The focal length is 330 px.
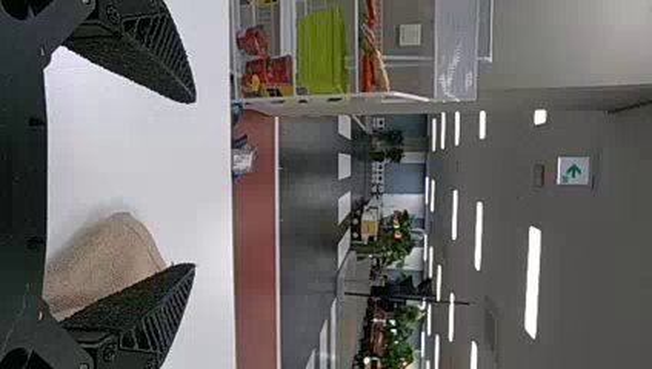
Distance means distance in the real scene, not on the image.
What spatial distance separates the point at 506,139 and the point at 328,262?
3.38 meters

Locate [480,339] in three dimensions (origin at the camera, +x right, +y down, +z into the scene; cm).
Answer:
(274.5, 278.0, 587.7)

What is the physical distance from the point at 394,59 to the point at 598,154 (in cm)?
198.0

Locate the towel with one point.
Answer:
[111, 260]

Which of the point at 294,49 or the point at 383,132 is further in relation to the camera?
the point at 383,132

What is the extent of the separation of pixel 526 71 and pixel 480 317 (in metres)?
5.30

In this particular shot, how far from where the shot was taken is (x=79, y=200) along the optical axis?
0.935 feet

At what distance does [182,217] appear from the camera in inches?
16.78

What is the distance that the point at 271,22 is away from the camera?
5.915 ft

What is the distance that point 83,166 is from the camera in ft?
0.95

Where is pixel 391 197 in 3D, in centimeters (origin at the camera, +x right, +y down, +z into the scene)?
(202.3, 45.2, 1036.9)

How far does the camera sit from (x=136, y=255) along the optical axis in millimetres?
325

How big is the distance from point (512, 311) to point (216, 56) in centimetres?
513.0

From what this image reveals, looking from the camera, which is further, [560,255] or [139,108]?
[560,255]

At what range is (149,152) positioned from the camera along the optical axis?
36.7cm

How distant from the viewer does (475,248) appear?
6204 mm

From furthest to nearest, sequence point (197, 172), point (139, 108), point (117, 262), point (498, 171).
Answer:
point (498, 171) → point (197, 172) → point (139, 108) → point (117, 262)

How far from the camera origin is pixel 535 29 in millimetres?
1861
